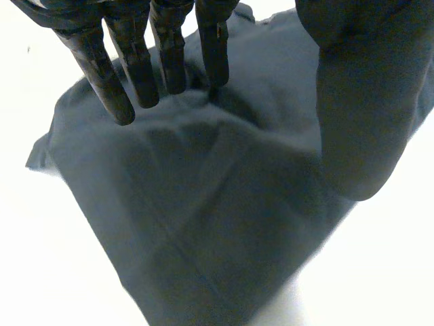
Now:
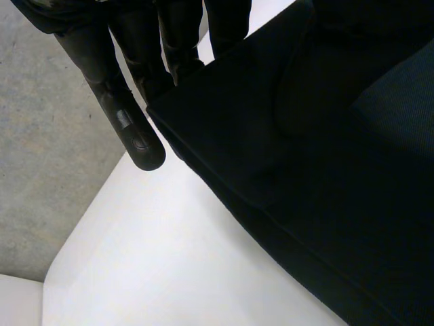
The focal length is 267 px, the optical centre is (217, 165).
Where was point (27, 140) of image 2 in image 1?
out of view
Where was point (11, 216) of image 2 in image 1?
out of view
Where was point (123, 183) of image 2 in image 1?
[36, 112]
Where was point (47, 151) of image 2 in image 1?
out of view
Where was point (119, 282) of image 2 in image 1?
out of view
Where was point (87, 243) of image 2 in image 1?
out of view
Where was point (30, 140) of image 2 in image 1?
out of view
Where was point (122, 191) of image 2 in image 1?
[32, 118]
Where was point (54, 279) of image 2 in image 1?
out of view
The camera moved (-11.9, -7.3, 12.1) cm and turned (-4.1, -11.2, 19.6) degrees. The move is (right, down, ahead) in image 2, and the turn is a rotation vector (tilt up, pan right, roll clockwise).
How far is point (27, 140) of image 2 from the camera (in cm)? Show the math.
Match in image 1: out of view, so can't triangulate
Depth ≈ 49.4 cm
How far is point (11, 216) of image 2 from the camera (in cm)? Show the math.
Match in image 1: out of view, so can't triangulate
Depth ≈ 51.6 cm
